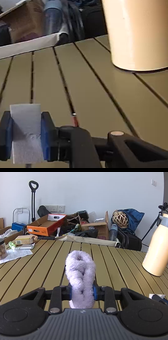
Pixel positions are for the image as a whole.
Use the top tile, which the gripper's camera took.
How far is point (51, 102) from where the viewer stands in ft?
1.171

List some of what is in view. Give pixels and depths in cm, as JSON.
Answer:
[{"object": "small white folded paper scrap", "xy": [27, 136], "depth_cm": 12.6}]

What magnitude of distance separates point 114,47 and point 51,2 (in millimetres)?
483

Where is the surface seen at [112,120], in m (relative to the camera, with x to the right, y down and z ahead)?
(0.037, 0.045, 0.286)

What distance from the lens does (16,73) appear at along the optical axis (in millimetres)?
504

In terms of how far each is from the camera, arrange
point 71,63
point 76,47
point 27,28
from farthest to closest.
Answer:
point 27,28 → point 76,47 → point 71,63

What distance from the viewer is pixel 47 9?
31.19 inches

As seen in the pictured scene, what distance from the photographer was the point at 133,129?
0.862 ft

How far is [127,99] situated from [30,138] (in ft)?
0.710

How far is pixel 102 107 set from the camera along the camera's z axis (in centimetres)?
31.8

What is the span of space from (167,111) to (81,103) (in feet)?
0.415

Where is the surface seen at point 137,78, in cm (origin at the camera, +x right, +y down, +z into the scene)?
(9.0, -0.9, 38.0)

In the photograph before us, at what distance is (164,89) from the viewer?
1.067 feet

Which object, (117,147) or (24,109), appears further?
(24,109)

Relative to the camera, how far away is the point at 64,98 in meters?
0.361

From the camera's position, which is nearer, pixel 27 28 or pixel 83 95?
pixel 83 95

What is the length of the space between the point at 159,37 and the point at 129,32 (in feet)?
0.168

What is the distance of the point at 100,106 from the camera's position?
320 mm
